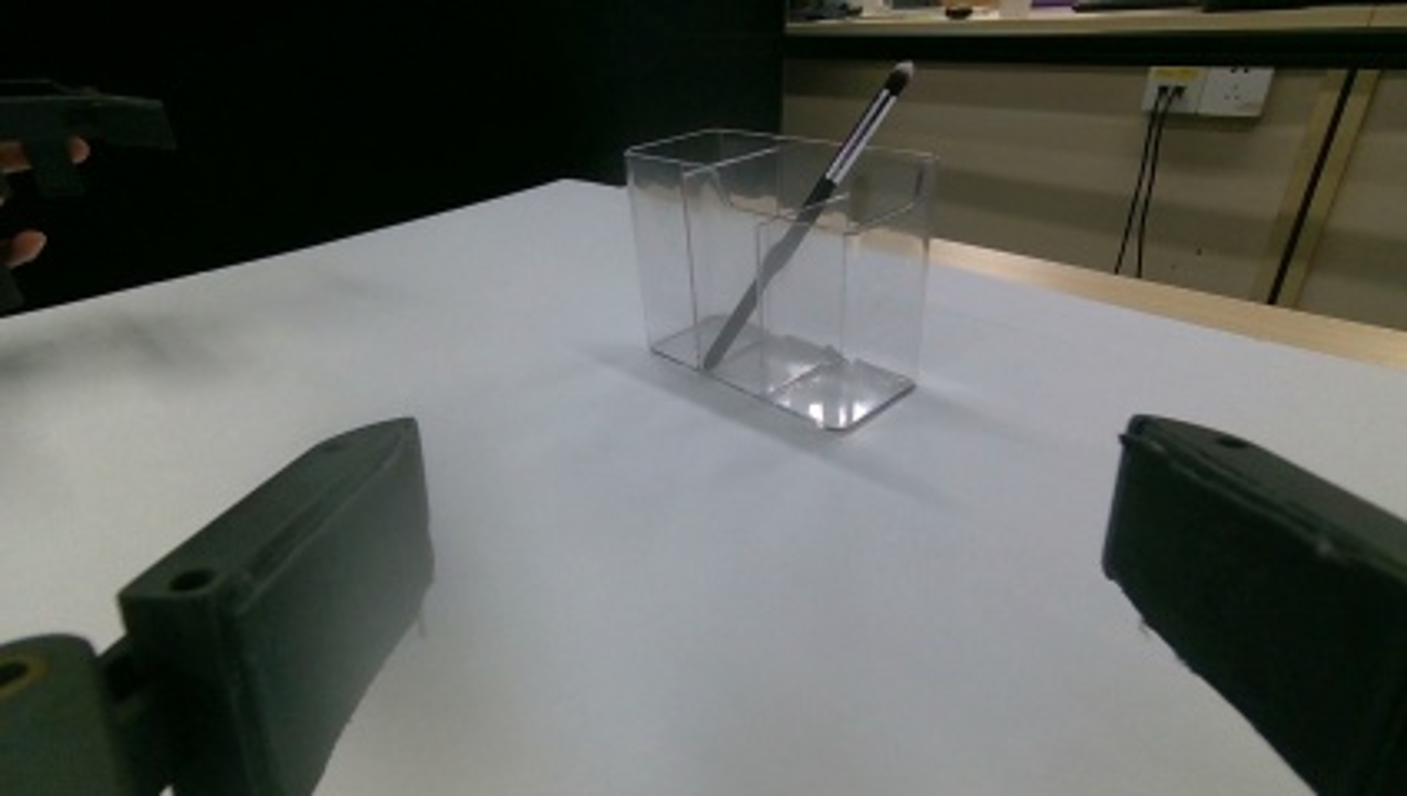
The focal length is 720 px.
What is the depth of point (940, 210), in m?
1.60
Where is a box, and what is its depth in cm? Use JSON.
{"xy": [817, 343], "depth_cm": 27.9}
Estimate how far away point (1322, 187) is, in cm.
115.2
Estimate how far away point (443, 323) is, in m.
0.42
